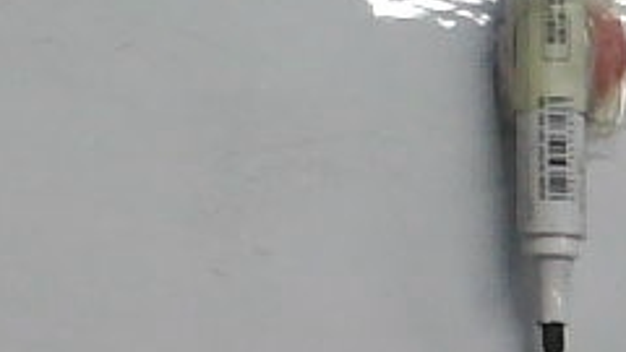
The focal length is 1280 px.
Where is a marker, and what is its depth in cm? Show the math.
Pixel: (543, 35)
Endpoints: (507, 69), (593, 69)
Size in pixels = 593 - 507 = 86 px
Real size ~ 1.9 cm
Distance = focal length * real size / size in pixels = 1280 * 1.9 / 86 = 28.3 cm
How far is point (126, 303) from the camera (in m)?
0.308
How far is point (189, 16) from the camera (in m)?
0.331
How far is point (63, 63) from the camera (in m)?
0.329
